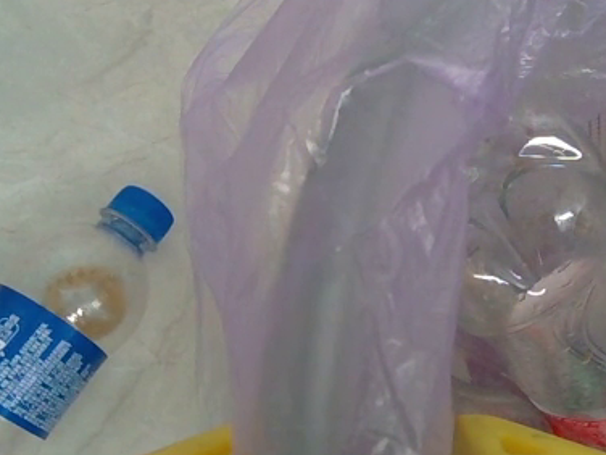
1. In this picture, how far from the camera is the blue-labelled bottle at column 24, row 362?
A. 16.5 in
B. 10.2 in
B.
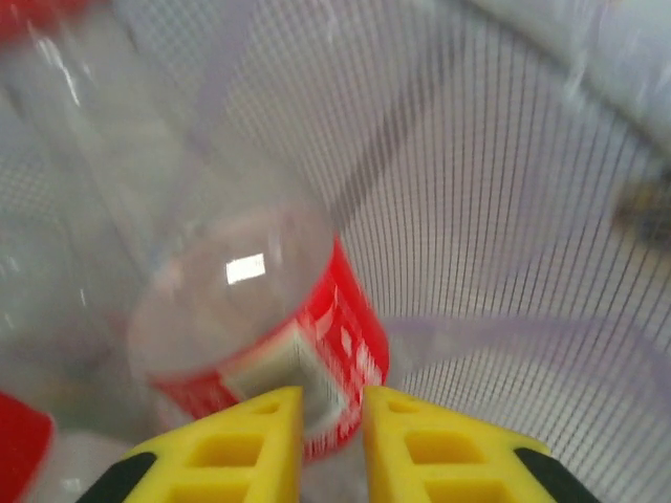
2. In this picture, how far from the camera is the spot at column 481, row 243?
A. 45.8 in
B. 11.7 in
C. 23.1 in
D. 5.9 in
D.
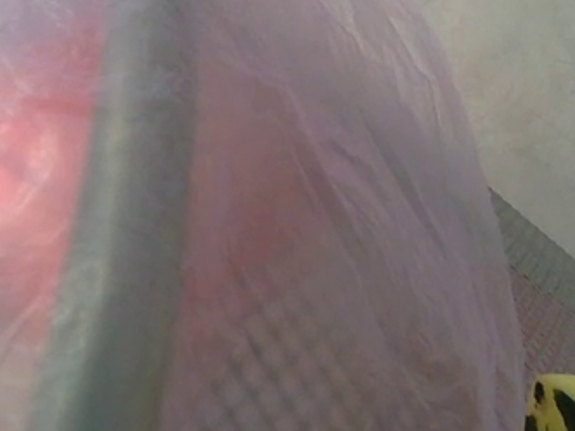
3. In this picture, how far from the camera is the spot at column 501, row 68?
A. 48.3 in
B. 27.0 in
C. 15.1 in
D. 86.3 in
C.
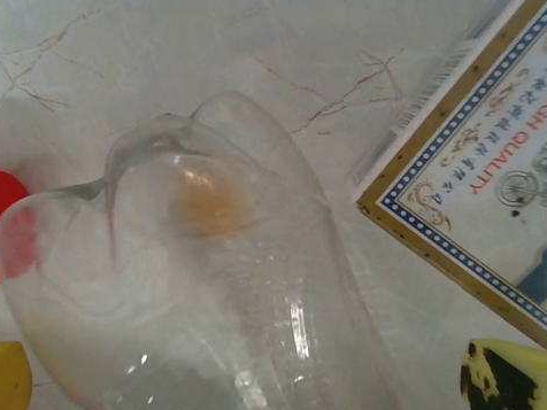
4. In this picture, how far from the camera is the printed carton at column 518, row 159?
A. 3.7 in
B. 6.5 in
A.
